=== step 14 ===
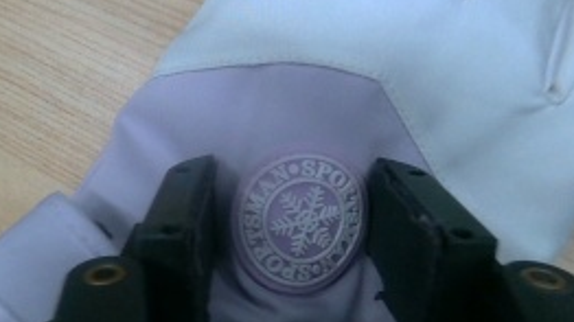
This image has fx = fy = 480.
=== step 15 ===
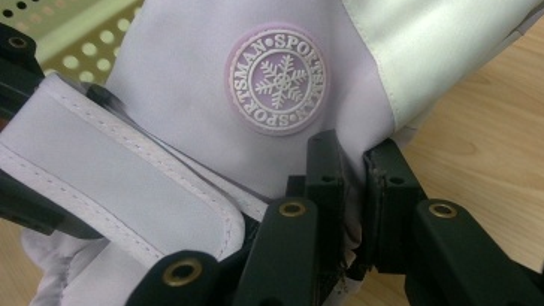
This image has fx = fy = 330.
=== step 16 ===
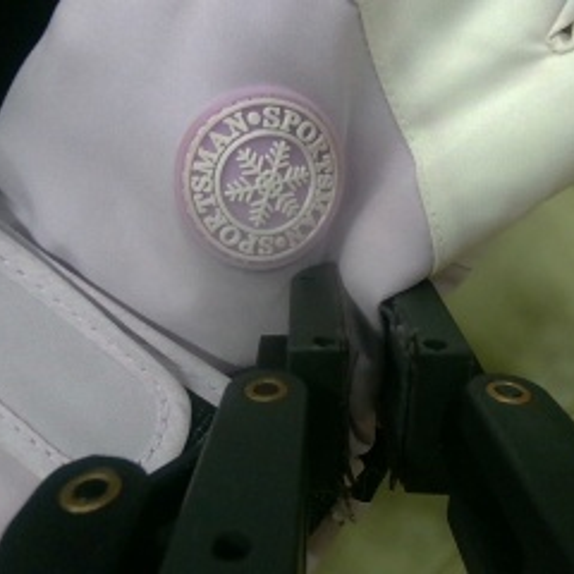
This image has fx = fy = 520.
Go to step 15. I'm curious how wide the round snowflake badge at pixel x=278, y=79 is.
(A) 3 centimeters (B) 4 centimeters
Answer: A
